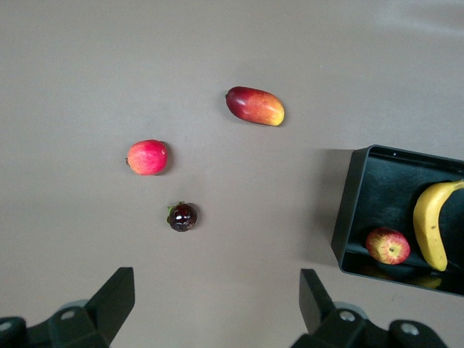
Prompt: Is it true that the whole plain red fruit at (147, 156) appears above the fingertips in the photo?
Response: yes

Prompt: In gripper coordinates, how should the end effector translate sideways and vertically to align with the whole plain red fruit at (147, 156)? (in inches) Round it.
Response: left 6; up 3

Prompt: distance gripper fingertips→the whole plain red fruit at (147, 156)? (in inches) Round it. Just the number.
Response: 17

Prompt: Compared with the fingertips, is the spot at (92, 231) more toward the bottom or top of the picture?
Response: top

